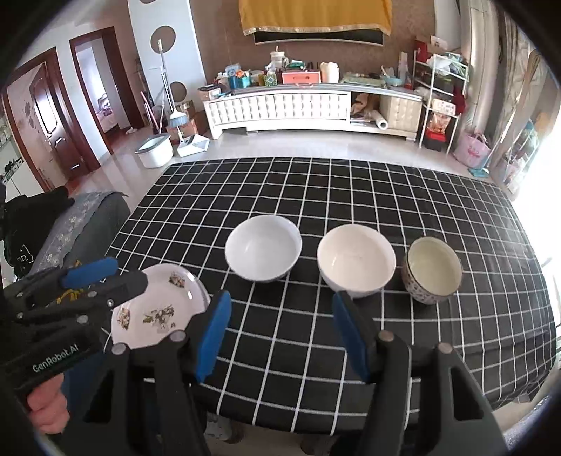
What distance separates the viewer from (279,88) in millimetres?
1274

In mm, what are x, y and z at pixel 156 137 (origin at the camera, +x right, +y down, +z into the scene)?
(-1103, -888, 1497)

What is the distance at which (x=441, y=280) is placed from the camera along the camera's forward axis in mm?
243

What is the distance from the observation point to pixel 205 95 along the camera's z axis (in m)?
1.339

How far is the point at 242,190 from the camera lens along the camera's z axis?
48.1 cm

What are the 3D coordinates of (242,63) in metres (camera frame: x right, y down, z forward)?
(-0.351, -1.536, 1.393)

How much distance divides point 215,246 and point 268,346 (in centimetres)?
20.8

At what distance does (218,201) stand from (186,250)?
139 millimetres

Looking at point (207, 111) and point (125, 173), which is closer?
point (207, 111)

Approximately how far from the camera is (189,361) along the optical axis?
0.064 meters

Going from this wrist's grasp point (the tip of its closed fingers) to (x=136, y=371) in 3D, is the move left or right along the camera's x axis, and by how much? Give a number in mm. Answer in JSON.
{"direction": "left", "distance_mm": 59}

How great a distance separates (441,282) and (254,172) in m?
0.470

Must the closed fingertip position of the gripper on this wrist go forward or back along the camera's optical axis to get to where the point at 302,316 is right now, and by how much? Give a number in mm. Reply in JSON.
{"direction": "forward", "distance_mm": 161}

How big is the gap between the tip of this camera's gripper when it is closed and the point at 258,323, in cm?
18.5

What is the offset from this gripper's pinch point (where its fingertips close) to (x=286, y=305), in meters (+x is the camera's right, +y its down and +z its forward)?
(0.005, 0.062, 0.174)

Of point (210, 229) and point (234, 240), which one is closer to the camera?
point (234, 240)

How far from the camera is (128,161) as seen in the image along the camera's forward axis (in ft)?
5.962

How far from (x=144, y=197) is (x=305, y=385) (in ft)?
1.986

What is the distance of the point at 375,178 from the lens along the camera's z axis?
466mm

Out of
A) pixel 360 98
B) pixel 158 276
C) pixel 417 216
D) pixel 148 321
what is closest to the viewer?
pixel 148 321

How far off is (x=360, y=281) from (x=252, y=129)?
166.2 cm

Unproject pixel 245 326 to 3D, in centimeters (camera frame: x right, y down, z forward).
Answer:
(-5.3, 12.7, 28.8)

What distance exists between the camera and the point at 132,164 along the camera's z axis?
1.722m

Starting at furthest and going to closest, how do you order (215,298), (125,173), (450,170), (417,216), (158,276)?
(125,173)
(450,170)
(417,216)
(158,276)
(215,298)

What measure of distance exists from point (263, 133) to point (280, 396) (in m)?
1.788

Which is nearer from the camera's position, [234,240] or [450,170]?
[234,240]

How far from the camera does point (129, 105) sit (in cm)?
232.8
